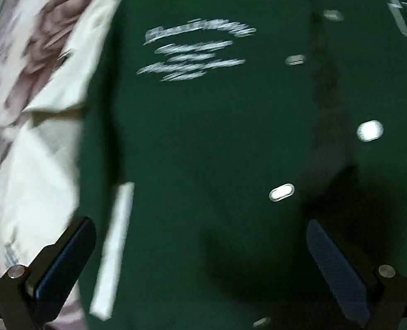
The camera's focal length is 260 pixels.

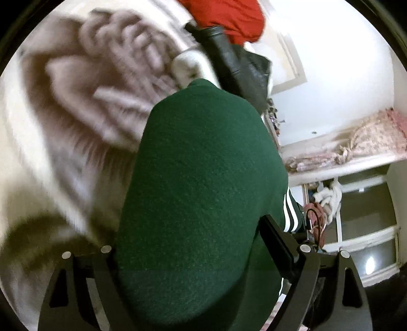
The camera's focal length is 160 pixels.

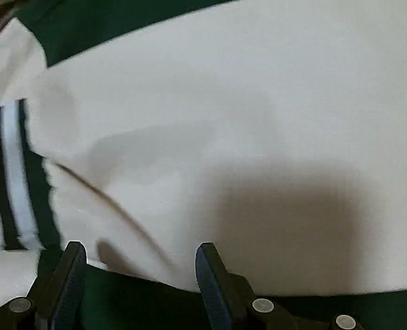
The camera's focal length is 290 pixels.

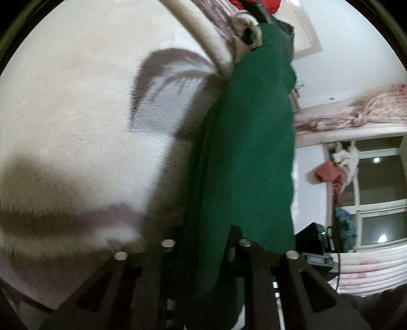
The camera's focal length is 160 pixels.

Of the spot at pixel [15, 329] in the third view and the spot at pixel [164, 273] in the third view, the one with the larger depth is the spot at pixel [164, 273] in the third view.
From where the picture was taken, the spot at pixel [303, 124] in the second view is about 147.9 cm away.
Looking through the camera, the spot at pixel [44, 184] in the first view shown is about 32.2 cm away.
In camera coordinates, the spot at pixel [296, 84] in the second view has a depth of 112.0 cm.
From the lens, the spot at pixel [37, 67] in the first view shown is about 34.1 cm away.
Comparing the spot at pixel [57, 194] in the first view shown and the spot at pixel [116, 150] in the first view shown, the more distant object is the spot at pixel [57, 194] in the first view shown.
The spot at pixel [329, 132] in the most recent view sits 110.7 cm from the camera.
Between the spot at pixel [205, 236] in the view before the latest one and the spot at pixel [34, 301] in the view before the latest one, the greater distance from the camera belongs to the spot at pixel [205, 236] in the view before the latest one.
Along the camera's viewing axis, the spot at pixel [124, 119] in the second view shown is 16.9 cm out.
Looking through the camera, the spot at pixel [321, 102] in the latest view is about 129.9 cm away.
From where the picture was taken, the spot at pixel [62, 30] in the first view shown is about 31.9 cm away.
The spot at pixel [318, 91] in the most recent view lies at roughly 120.2 cm from the camera.
